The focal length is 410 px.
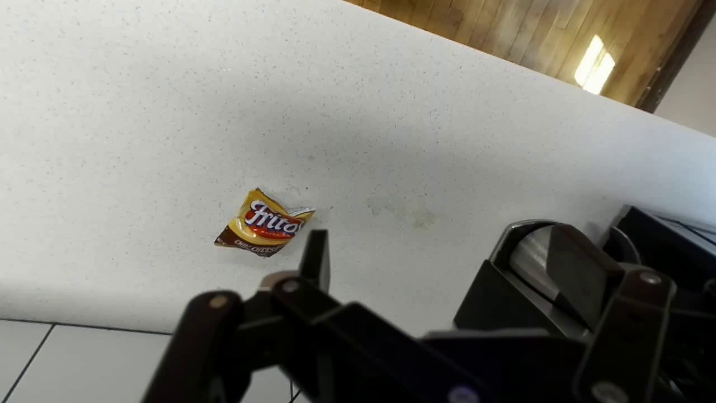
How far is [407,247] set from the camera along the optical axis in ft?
2.475

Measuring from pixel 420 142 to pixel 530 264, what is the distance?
30.3 centimetres

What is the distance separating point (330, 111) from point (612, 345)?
56.2 cm

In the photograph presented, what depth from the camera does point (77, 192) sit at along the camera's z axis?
602 mm

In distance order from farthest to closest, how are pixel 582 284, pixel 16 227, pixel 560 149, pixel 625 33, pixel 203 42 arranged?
pixel 625 33 > pixel 560 149 > pixel 16 227 > pixel 203 42 > pixel 582 284

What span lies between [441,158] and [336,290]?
312 mm

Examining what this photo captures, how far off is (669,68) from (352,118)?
1646 millimetres

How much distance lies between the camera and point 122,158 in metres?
0.591

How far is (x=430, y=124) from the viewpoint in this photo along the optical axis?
64.9cm

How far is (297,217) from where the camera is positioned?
2.159 feet

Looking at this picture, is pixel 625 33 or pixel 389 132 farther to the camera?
pixel 625 33

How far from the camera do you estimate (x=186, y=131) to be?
590mm

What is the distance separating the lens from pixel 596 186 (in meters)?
0.765

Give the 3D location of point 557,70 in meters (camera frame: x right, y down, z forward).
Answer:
(0.754, -0.503, 1.573)

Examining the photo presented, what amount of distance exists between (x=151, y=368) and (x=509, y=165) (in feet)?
2.245

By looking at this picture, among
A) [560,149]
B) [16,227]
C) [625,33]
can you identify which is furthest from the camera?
[625,33]

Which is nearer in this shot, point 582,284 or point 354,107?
point 582,284

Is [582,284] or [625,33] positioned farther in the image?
[625,33]

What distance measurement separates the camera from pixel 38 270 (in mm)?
648

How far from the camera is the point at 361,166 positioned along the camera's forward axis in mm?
662

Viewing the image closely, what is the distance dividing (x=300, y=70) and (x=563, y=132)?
0.452m

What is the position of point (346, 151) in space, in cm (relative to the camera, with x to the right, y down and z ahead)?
(-2.2, -7.9, 64.6)

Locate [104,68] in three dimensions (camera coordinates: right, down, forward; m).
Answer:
(-0.334, -0.173, 0.535)
